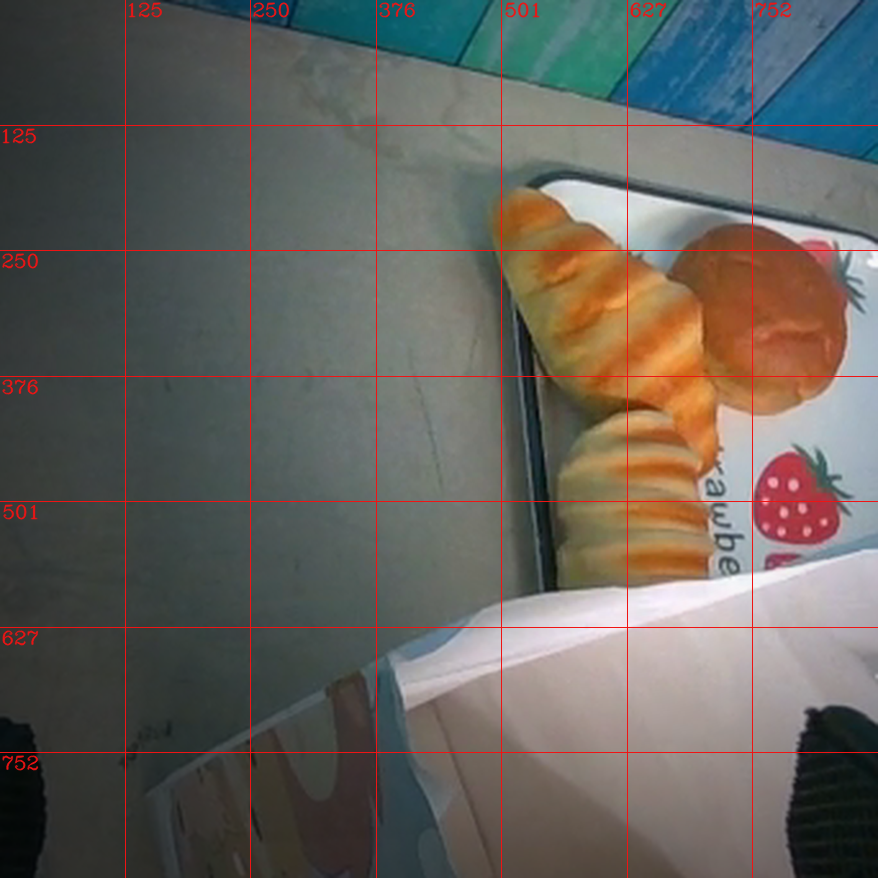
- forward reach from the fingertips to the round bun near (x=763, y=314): 37 cm
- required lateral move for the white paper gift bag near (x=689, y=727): Right
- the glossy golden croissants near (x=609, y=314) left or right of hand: Right
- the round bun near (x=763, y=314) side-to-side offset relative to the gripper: 16 cm right
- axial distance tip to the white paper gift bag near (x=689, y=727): 12 cm
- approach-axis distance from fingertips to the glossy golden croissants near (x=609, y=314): 33 cm
